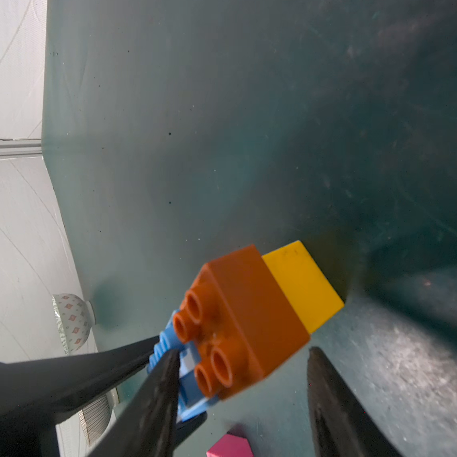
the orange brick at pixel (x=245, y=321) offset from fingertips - Right by 0.003 m; up by 0.029 m; back by 0.008 m.
